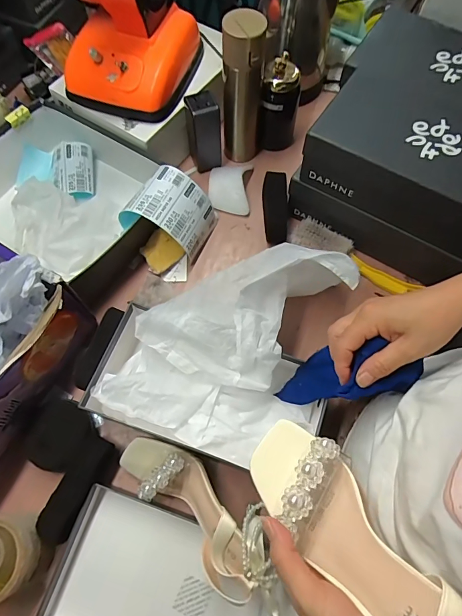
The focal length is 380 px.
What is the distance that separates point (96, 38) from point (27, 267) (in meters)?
0.400

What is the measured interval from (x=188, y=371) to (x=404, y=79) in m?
0.526

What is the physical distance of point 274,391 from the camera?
0.532 meters

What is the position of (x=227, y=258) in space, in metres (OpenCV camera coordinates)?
(-0.006, -0.087, 0.657)

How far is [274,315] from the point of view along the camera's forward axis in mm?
516

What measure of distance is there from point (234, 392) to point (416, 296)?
0.272m

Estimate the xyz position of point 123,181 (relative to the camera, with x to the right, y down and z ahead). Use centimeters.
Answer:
(-20.3, -23.9, 71.5)

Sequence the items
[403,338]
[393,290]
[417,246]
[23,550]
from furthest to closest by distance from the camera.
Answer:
1. [393,290]
2. [417,246]
3. [23,550]
4. [403,338]

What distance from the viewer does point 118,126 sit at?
62.4cm

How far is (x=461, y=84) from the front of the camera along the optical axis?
0.558 meters

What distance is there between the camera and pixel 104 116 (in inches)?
24.56

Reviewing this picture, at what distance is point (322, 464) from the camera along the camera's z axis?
0.993 ft

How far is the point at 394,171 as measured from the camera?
48.9 centimetres

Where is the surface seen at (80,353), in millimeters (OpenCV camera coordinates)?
(-237, 72, 594)

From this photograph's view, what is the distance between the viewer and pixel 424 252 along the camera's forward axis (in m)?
0.570

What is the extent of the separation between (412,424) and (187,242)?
0.420 meters

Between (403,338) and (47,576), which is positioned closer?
(403,338)

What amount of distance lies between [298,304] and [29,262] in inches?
15.13

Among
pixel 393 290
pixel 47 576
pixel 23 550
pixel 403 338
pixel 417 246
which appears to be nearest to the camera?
pixel 403 338

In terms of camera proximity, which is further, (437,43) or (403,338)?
(437,43)

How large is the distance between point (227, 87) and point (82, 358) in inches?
19.27

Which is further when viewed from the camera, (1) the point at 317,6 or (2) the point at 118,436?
(1) the point at 317,6

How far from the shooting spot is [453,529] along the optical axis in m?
0.236
